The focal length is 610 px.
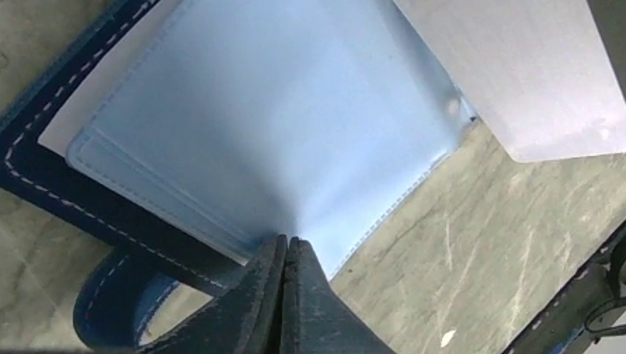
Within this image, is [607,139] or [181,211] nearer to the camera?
[181,211]

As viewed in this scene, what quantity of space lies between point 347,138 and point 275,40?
0.03 meters

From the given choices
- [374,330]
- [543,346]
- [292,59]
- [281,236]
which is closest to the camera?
[292,59]

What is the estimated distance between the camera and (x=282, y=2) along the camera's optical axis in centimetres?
11.1

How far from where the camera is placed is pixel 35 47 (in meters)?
0.10

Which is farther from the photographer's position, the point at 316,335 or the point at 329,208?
the point at 329,208

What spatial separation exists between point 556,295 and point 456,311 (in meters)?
0.11

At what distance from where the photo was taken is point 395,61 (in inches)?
5.38

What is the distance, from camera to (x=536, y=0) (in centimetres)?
12.5

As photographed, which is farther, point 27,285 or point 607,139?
point 607,139

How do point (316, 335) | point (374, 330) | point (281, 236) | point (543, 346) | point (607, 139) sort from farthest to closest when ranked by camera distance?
1. point (543, 346)
2. point (374, 330)
3. point (607, 139)
4. point (281, 236)
5. point (316, 335)

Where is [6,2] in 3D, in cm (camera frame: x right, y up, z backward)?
(-4.6, 2.6, -9.1)

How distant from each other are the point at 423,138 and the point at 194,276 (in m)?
0.07

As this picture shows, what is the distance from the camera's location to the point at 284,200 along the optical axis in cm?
13.7

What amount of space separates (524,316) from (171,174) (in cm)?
25.2

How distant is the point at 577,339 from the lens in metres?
0.39

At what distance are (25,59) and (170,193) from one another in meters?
0.04

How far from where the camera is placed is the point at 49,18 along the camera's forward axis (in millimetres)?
95

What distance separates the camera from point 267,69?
116mm

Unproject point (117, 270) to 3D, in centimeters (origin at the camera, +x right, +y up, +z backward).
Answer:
(-4.2, -2.0, -12.8)

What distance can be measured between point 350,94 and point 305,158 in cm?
1.7

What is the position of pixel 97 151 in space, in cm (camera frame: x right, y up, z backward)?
(-3.7, 0.4, -10.4)

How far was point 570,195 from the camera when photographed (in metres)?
0.27
